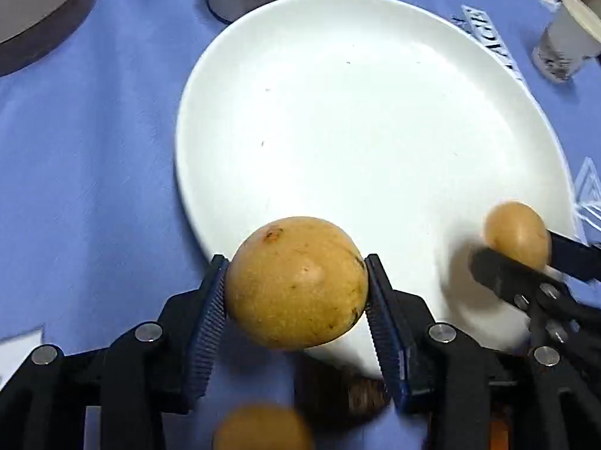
Input: How wide is the big yellow fruit @ (296,280), so I know how far to open the claw? Roughly is fine.
Output: Best guess: 42 mm.
Input: which one closer to camera, the white plate or the big yellow fruit @ (296,280)?
Output: It's the big yellow fruit.
